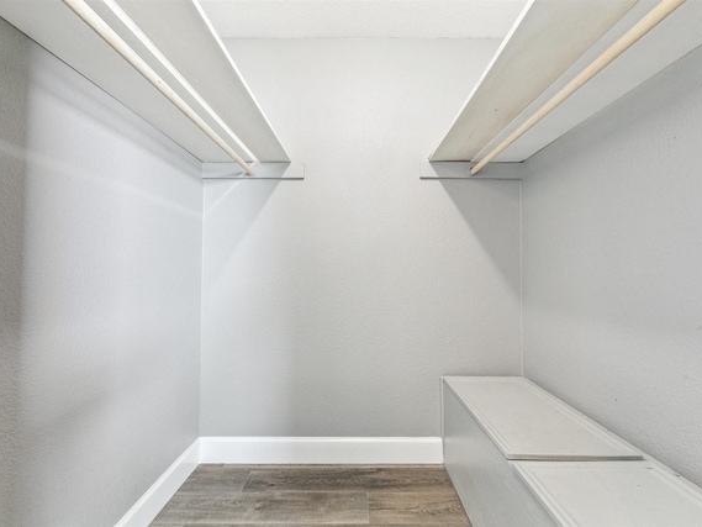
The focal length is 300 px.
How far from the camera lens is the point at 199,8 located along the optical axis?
0.82m

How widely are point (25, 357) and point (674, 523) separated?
1683mm

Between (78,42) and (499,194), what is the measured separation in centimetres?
190

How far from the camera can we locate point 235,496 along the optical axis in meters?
1.47

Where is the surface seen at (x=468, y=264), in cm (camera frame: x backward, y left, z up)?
(-178, -69, -1)

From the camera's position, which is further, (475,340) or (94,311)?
(475,340)

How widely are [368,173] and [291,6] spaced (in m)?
0.93

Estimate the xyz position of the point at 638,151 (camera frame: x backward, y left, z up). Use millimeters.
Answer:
(-1028, -973, 380)

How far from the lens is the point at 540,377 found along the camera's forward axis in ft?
5.21

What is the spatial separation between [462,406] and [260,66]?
2171 millimetres

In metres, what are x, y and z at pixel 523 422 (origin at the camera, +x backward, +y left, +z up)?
(-1.20, -0.68, -0.63)

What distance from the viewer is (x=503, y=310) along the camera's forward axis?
177cm

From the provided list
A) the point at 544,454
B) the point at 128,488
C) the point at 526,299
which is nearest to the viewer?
the point at 544,454

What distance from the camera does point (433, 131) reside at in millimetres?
1804

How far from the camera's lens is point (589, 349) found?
1.25m

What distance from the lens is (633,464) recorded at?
0.94 m

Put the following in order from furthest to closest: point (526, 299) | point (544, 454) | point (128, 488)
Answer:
point (526, 299), point (128, 488), point (544, 454)

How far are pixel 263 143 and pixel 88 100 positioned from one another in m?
0.69

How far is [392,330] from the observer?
178 cm

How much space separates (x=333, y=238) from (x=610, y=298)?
4.21ft

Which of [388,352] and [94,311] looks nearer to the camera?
[94,311]

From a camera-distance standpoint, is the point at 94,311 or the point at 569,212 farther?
the point at 569,212

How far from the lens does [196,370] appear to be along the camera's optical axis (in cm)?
173
